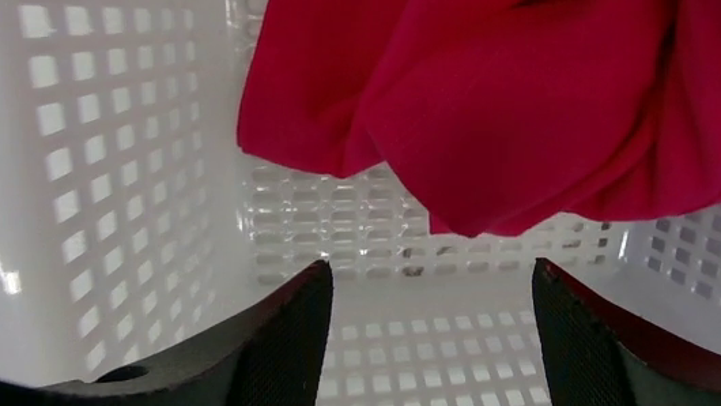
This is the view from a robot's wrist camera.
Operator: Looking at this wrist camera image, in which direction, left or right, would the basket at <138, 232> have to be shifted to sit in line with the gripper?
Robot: Right.
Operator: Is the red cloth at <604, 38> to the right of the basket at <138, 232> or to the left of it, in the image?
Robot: Right.
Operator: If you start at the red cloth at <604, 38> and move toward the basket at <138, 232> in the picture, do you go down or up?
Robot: Down.
